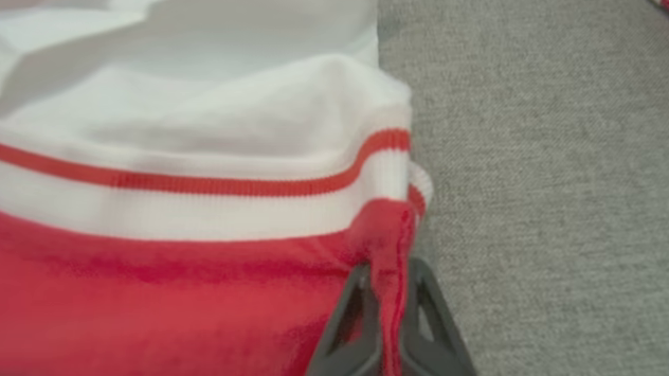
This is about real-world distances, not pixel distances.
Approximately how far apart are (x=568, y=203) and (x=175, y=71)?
0.332 ft

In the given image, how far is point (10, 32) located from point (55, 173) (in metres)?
0.04

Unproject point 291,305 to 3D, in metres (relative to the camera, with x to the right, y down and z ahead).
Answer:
(-0.009, 0.023, 0.103)

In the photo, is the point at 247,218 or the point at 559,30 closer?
the point at 247,218

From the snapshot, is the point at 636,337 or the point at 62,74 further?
the point at 62,74

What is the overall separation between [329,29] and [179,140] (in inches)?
2.27

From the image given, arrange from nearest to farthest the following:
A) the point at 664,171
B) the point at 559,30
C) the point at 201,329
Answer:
1. the point at 201,329
2. the point at 664,171
3. the point at 559,30

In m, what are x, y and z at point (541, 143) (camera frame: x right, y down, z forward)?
(0.055, -0.012, 0.136)

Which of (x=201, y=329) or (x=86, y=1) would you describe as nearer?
(x=201, y=329)

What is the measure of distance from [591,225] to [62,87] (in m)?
0.13

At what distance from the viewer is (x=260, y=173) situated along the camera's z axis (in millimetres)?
114

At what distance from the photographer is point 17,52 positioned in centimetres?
12.5

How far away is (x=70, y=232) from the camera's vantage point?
113 mm

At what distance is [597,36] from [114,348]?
0.530ft

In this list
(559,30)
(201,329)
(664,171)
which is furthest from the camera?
(559,30)

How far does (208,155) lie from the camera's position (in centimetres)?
11.6

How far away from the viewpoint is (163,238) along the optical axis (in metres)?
0.11

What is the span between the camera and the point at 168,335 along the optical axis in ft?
0.33

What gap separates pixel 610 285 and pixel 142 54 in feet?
0.40

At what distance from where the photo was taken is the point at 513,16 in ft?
0.58

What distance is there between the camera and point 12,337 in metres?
0.10

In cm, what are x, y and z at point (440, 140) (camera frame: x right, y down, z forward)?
(2.9, -1.3, 14.1)

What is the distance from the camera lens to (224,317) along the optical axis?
0.10 meters
